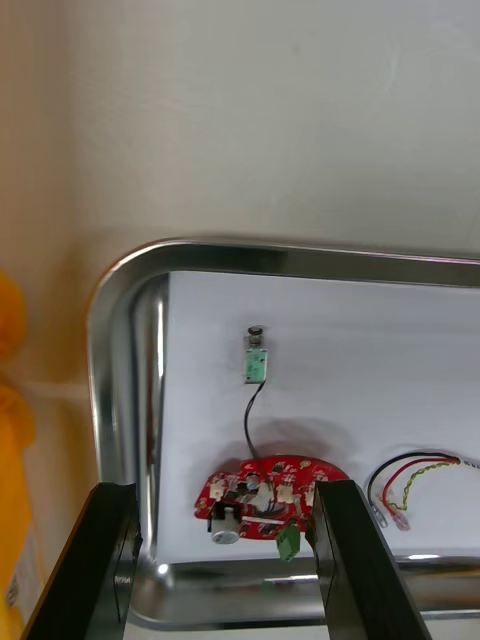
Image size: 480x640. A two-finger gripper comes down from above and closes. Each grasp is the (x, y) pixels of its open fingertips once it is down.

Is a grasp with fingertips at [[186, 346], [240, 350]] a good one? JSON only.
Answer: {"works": false, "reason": "finger_hits_object"}

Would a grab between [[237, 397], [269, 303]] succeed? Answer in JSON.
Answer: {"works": false, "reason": "slips"}

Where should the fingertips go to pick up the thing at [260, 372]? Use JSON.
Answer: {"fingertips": [[220, 350], [285, 350]]}

